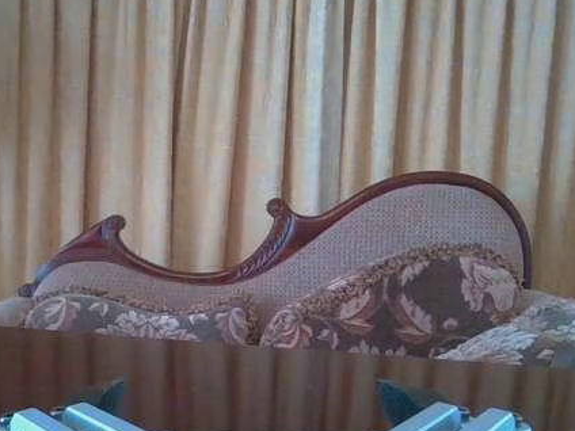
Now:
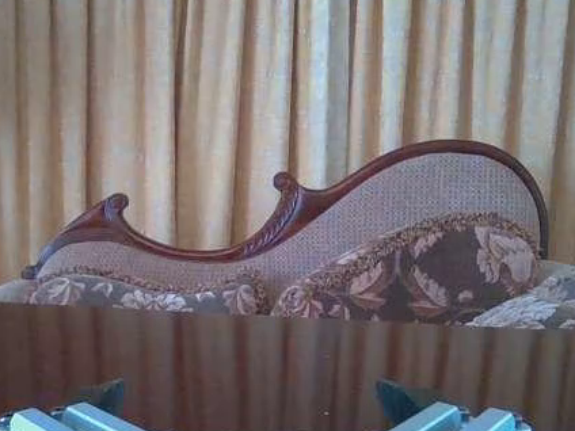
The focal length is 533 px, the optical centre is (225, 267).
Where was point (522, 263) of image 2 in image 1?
[505, 293]
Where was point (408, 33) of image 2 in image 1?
[400, 66]
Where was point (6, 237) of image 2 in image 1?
[2, 254]
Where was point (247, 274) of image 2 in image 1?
[239, 297]
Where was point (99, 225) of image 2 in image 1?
[96, 246]
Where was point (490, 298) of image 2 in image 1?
[473, 327]
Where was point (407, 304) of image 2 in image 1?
[394, 330]
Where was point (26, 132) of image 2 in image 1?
[26, 152]
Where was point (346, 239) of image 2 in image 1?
[336, 265]
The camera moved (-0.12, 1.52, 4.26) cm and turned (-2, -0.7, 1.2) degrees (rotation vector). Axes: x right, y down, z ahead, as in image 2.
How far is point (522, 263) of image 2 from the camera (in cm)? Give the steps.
Same point in image 1: (505, 293)
Lens distortion: small
Corrected for the turn = (505, 293) rotated by (2, 0.7, -1.2) degrees = (513, 269)
Shift in x = 513 - 522 = -9 px, too small to triangulate
Depth by eye: about 137.9 cm
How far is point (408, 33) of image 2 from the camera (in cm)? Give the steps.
Same point in image 1: (400, 66)
Lens distortion: small
Corrected for the turn = (400, 66) rotated by (2, 0.7, -1.2) degrees = (405, 40)
Shift in y = 40 - 33 = 7 px, too small to triangulate
Depth by eye: about 209.0 cm
